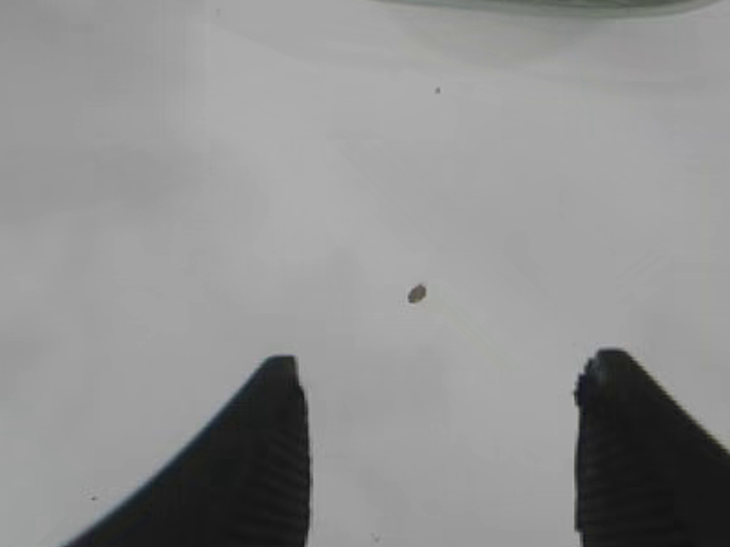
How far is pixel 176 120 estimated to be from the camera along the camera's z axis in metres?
0.31

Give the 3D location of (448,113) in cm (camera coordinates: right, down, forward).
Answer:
(2.8, -5.4, 29.4)

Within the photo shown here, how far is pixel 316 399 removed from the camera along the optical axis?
0.33 meters

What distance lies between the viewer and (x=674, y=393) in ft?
0.99

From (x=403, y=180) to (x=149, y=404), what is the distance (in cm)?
12.5

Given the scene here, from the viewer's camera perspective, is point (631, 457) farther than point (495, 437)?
No

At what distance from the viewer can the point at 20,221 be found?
1.086 feet

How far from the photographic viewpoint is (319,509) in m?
0.34

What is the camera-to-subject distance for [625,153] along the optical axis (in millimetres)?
286

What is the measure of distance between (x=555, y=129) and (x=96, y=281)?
6.75 inches

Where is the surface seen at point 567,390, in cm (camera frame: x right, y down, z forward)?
(7.0, 4.0, 30.8)

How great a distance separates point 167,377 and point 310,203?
0.08 m

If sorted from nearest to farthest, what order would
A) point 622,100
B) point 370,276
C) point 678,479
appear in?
point 678,479 → point 622,100 → point 370,276

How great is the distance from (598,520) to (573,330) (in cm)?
20.0

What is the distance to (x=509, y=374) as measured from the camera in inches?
12.21

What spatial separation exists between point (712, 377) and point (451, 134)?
0.396ft

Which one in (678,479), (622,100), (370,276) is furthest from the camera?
(370,276)

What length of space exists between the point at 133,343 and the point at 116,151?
6.9cm

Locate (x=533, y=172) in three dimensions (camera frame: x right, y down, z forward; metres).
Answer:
(0.056, -0.034, 0.293)

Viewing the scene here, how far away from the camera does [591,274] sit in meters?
0.30

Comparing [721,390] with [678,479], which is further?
[721,390]

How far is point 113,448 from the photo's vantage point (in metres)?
0.34

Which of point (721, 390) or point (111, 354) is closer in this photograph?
point (721, 390)
